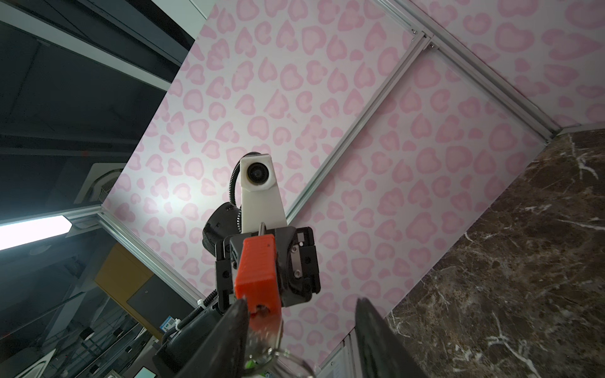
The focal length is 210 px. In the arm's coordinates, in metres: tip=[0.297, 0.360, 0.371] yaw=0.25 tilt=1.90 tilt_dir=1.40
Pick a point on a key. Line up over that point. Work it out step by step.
Key: pixel (265, 328)
Spot straight below the gripper: below the picture
Error right in the picture ≈ -0.022 m
Error up in the picture ≈ 0.013 m
Picture right, in the arm's axes = (cos(yaw), sin(yaw)) = (cos(0.25), sin(0.25)) = (0.969, 0.247)
Picture up, in the arm's axes = (-sin(yaw), cos(yaw)) = (-0.247, 0.969)
Move = error right × picture right + error up × picture up = -0.022 × (0.969, 0.247) + 0.013 × (-0.247, 0.969) = (-0.025, 0.007) m
New position = tip + move = (0.297, 0.360) + (-0.025, 0.007) = (0.272, 0.367) m
Length of the move = √((-0.025)² + 0.007²) = 0.026 m
Lined up before moving (within 0.02 m)? 0.026 ≥ 0.02, so no
